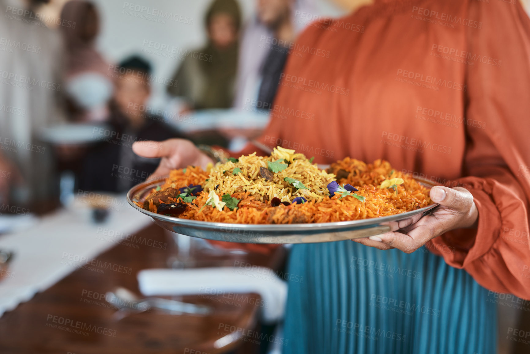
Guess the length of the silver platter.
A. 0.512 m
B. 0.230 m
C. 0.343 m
C

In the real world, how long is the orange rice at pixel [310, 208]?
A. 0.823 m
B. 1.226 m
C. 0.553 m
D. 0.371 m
D

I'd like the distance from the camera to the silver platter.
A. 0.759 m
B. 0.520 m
B

